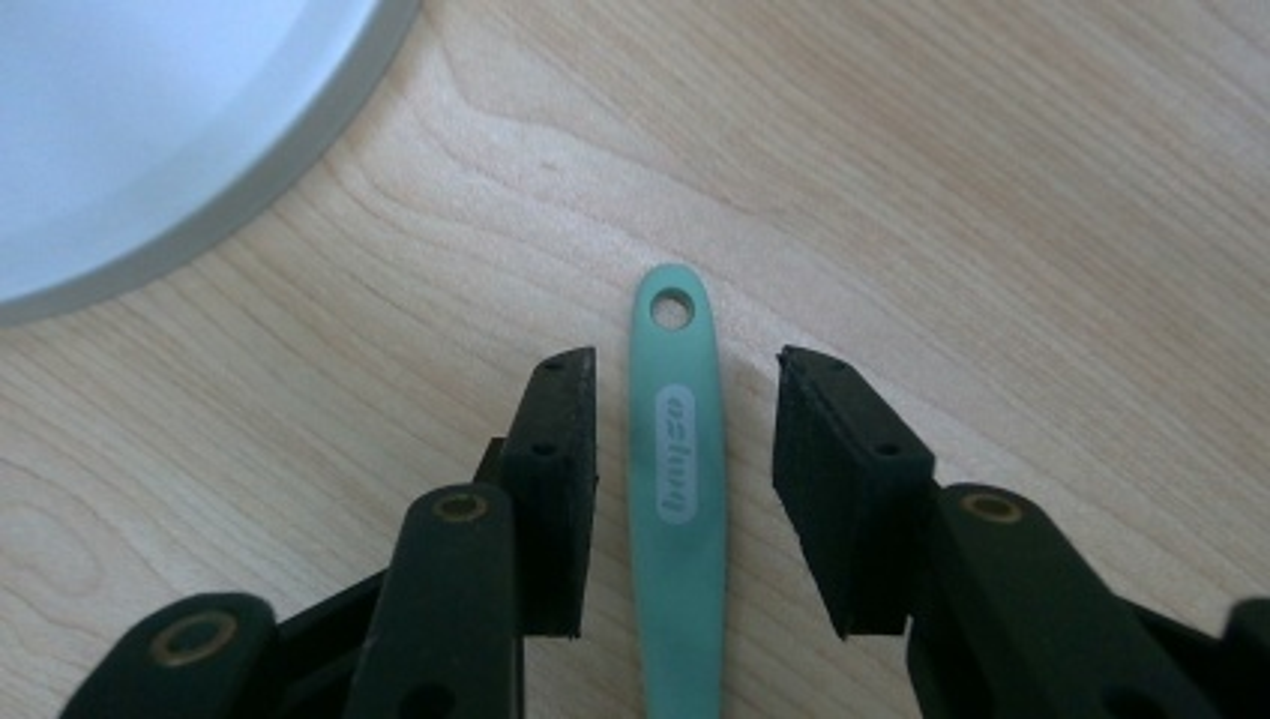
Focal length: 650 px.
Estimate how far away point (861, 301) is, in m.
0.12
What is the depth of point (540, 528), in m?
0.07
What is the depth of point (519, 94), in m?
0.13
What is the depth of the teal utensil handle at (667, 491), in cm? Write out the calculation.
Real span ≈ 1.8 cm
Opposite edges: (627, 491), (726, 491)
Span in the image = 726 - 627 = 99 px
Depth = focal length × real span / span in the image = 650 × 1.8 / 99 = 11.8 cm
